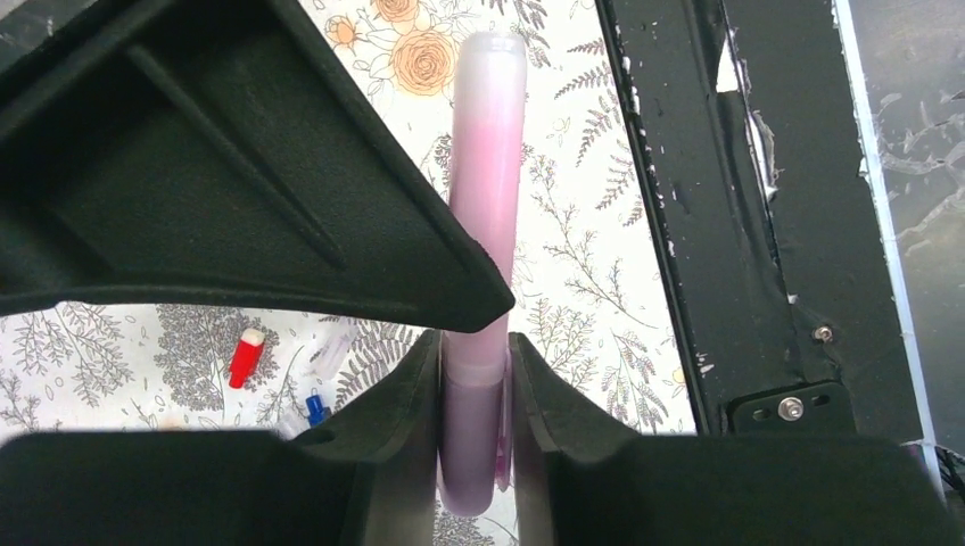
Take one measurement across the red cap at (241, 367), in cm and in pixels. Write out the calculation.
Actual size: about 4.2 cm
Endpoints: (234, 388), (256, 330)
Size in pixels = sqrt((256 - 234)^2 + (388 - 330)^2) = 62 px
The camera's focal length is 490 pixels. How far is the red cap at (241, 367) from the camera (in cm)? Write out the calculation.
Distance = focal length * actual size / size in pixels = 490 * 4.2 / 62 = 33.2 cm
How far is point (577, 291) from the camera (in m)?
0.307
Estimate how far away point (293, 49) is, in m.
0.085
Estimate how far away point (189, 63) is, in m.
0.080
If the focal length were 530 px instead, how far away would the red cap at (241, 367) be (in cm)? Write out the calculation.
Distance = focal length * actual size / size in pixels = 530 * 4.2 / 62 = 35.9 cm
